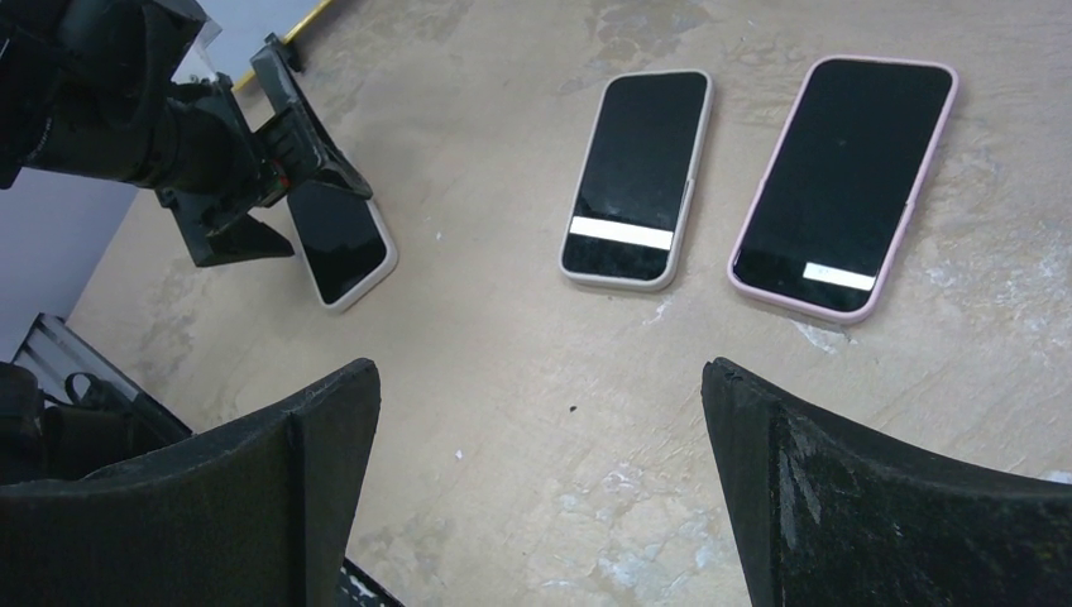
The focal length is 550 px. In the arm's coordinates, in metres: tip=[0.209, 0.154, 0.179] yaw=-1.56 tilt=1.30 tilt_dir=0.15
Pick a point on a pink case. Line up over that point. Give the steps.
Pink case: pixel (845, 183)
Where the gripper would land: (689, 444)
Error right in the image ≈ 0.098 m
Error up in the image ≈ 0.127 m
Image right, in the arm's axes = (cos(yaw), sin(yaw)) = (cos(-1.56), sin(-1.56)) = (0.011, -1.000)
Image up, in the arm's axes = (-sin(yaw), cos(yaw)) = (1.000, 0.011)
Move = error right · image right + error up · image up = 0.098 · (0.011, -1.000) + 0.127 · (1.000, 0.011) = (0.128, -0.097) m
New position = tip + move = (0.209, 0.154) + (0.128, -0.097) = (0.337, 0.057) m
Distance to move = √(0.128² + (-0.097)²) = 0.161 m
Lined up already (within 0.02 m)? 0.161 ≥ 0.02, so no
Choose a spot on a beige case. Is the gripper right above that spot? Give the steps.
Beige case: pixel (636, 177)
Where the gripper would land: (689, 444)
Error right in the image ≈ -0.014 m
Error up in the image ≈ 0.164 m
Image right, in the arm's axes = (cos(yaw), sin(yaw)) = (cos(-1.56), sin(-1.56)) = (0.011, -1.000)
Image up, in the arm's axes = (-sin(yaw), cos(yaw)) = (1.000, 0.011)
Move = error right · image right + error up · image up = -0.014 · (0.011, -1.000) + 0.164 · (1.000, 0.011) = (0.164, 0.016) m
New position = tip + move = (0.209, 0.154) + (0.164, 0.016) = (0.373, 0.170) m
Distance to move = √(0.164² + 0.016²) = 0.165 m
Lined up (within 0.02 m)? 0.165 ≥ 0.02, so no
